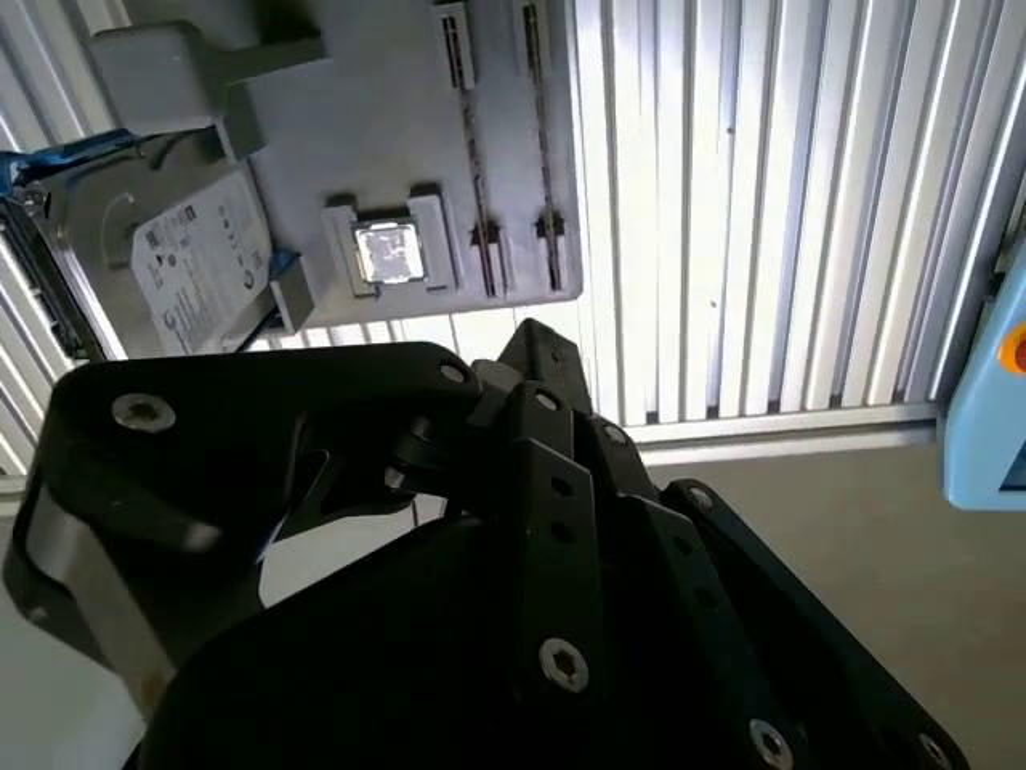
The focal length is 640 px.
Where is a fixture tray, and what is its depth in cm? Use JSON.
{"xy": [371, 113], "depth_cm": 32.0}
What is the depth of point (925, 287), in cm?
37.1
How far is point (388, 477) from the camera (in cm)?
10.9
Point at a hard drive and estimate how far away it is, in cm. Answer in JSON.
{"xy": [194, 273], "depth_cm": 27.8}
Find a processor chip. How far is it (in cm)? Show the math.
Location: (387, 251)
Edges: (383, 222), (394, 282)
Span in the image = √((394 − 383)² + (282 − 222)²) = 61 px
True span ≈ 3.3 cm
Distance from the camera = focal length × true span ÷ span in the image = 640 × 3.3 ÷ 61 = 34.6 cm
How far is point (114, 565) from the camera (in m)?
0.067
